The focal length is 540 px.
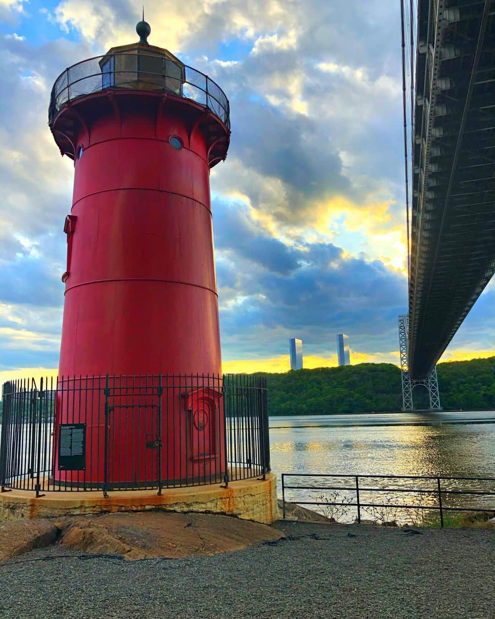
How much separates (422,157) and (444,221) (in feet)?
17.8

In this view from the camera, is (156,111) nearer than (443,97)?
Yes

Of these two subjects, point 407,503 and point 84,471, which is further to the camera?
point 407,503

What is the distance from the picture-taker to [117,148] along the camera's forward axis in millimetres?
10438

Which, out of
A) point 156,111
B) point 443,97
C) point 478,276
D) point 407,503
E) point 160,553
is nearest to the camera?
point 160,553

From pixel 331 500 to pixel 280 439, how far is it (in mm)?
35007

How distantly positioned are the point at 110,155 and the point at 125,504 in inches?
251

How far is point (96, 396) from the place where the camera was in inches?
375

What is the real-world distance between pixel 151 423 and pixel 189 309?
2.30m

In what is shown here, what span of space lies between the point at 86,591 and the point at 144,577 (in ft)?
1.98

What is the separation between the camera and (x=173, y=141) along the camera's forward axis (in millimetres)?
10773

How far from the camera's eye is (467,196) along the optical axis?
21484 millimetres

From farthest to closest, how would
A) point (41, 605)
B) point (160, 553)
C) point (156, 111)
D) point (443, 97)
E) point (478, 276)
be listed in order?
point (478, 276) → point (443, 97) → point (156, 111) → point (160, 553) → point (41, 605)

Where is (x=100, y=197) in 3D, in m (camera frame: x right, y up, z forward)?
(-2.81, 2.14, 10.41)

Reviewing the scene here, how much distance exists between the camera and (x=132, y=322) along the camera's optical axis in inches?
383

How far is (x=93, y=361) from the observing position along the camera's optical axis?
966 cm

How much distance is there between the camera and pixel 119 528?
6992mm

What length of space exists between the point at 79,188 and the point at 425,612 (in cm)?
938

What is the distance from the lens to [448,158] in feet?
60.2

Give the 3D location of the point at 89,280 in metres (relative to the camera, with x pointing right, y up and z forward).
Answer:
(-2.95, 0.53, 10.13)

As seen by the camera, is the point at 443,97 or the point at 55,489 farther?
the point at 443,97

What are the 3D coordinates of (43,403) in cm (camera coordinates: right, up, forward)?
(-343, -158, 916)

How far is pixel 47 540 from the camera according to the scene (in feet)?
22.6
